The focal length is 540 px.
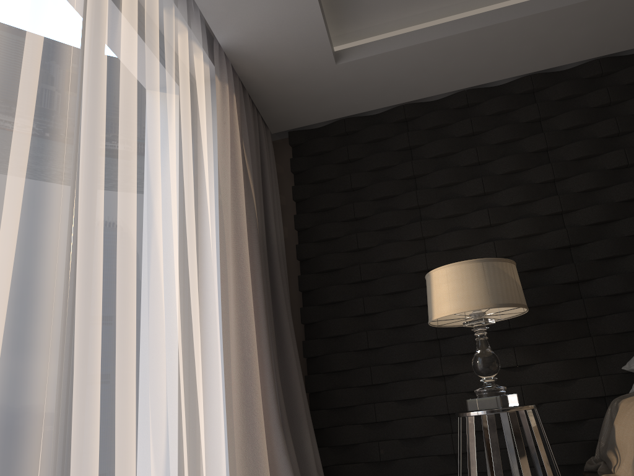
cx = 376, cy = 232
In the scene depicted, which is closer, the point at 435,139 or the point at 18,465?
the point at 18,465

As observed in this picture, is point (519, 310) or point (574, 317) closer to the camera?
point (519, 310)

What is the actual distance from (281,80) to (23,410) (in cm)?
234

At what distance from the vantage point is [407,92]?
3.38 metres

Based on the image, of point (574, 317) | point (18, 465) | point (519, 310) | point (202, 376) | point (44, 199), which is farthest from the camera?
point (574, 317)

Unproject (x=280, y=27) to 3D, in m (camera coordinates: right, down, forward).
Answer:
(-0.48, -1.02, 2.70)

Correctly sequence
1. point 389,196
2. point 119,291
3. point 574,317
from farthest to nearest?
1. point 389,196
2. point 574,317
3. point 119,291

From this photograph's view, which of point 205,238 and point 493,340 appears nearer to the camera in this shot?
point 205,238

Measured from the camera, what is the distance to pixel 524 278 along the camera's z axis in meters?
3.02

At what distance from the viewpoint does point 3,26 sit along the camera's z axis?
125 centimetres

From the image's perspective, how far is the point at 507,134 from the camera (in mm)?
3252

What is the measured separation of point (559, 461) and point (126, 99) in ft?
8.24

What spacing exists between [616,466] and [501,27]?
2179 millimetres

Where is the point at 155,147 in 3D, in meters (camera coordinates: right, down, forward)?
(-0.76, -0.29, 1.86)

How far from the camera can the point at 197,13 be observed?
2.57 metres

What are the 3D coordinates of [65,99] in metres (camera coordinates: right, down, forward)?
(-0.80, -0.34, 1.40)

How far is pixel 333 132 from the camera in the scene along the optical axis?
3582 millimetres

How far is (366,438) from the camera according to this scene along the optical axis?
2996mm

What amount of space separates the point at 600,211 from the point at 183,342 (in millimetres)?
2238

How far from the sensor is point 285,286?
325cm

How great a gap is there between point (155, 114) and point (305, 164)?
1.70 metres

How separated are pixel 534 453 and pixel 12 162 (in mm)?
2286

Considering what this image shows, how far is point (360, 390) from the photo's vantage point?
3075mm
